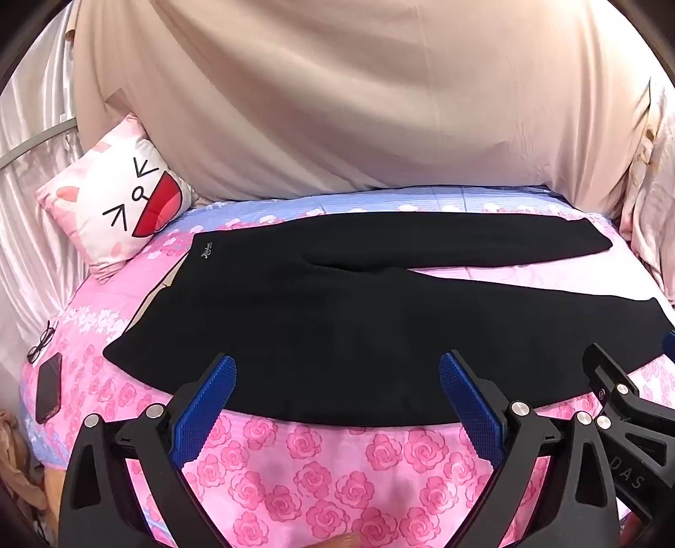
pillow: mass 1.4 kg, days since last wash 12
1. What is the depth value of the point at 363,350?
About 25.9 cm.
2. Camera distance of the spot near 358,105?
The depth is 38.1 cm.
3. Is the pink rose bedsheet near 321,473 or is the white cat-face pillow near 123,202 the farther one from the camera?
The white cat-face pillow sits farther back.
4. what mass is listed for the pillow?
The pillow's listed mass is 1.4 kg.
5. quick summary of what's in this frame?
Black trousers lie flat on a bed with a pink rose-print cover, with a face-print pillow, a phone and glasses off to the left and black gripper fingers in the foreground.
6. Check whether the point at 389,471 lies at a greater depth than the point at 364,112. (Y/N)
N
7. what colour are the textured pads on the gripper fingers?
Blue
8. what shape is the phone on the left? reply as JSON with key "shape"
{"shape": "rectangular"}
